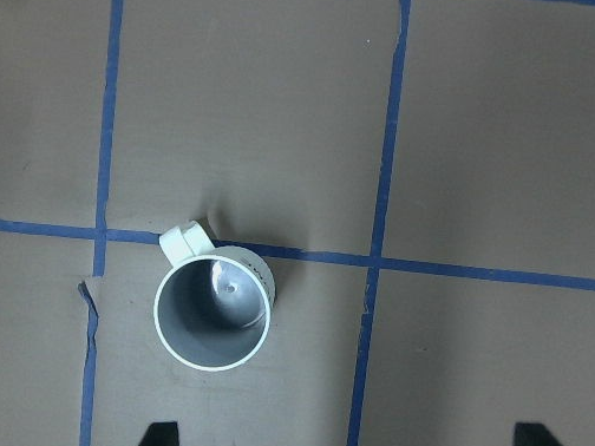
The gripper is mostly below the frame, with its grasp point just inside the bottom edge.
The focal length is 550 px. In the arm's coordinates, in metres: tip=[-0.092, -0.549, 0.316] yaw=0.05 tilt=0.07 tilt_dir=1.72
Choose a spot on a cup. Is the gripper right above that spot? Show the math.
Cup: at (216, 295)
Going straight down, the gripper lands at: (319, 288)
Offset right in the image ≈ -0.090 m
Offset up in the image ≈ -0.004 m
Image right, in the arm's axes = (cos(yaw), sin(yaw)) = (cos(0.05), sin(0.05)) = (0.999, 0.050)
Image up, in the arm's axes = (-sin(yaw), cos(yaw)) = (-0.050, 0.999)
Move = offset right * image right + offset up * image up = -0.090 * (0.999, 0.050) + (-0.004) * (-0.050, 0.999) = (-0.090, -0.008) m
New position = tip + move = (-0.092, -0.549) + (-0.090, -0.008) = (-0.182, -0.557) m
Distance to move = sqrt((-0.090)^2 + (-0.008)^2) = 0.090 m
Lined up (within 0.02 m)? 0.090 >= 0.02, so no
